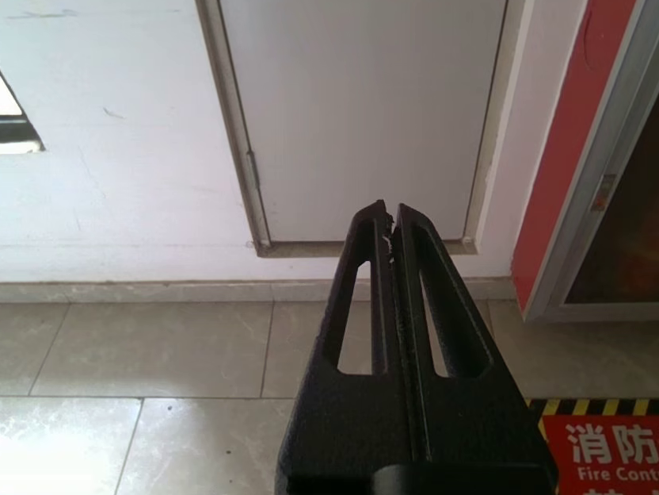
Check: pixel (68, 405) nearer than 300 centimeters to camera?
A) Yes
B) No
A
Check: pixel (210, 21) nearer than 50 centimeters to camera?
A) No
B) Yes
A
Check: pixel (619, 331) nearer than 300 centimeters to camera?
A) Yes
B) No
A
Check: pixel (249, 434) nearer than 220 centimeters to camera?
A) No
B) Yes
B
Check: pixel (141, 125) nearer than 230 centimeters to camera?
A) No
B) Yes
B
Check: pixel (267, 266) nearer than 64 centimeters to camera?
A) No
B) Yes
A
